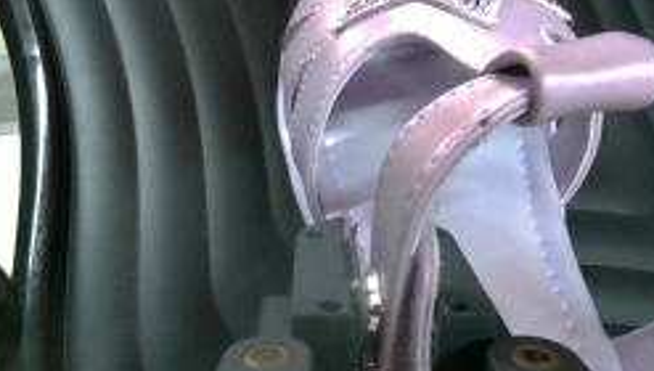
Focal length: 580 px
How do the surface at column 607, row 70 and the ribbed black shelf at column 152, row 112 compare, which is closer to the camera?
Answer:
The surface at column 607, row 70.
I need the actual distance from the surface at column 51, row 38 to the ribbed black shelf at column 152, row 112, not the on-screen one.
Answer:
3.8 cm.
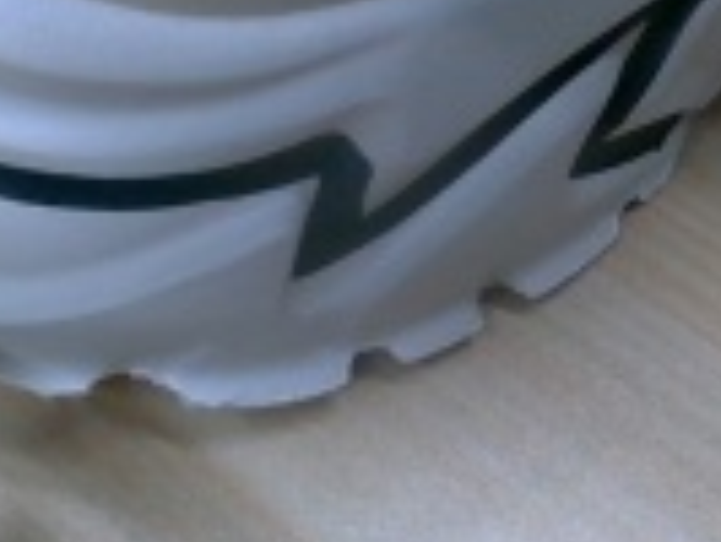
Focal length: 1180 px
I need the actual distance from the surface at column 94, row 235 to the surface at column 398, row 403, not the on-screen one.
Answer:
3.4 cm.
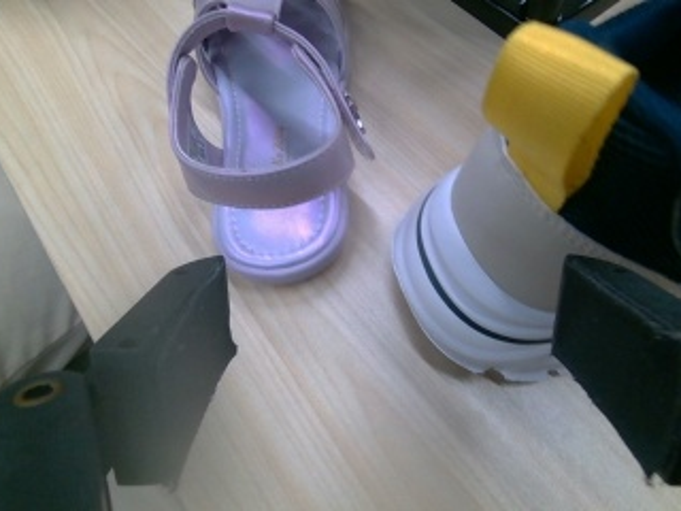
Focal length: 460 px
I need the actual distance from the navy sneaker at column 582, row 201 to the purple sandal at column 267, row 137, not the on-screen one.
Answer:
13.6 cm.
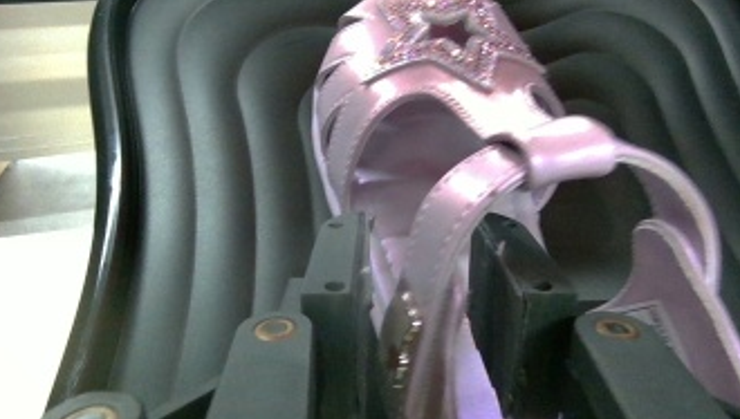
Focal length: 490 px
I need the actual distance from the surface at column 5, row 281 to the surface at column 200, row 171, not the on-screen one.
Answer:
27.6 cm.
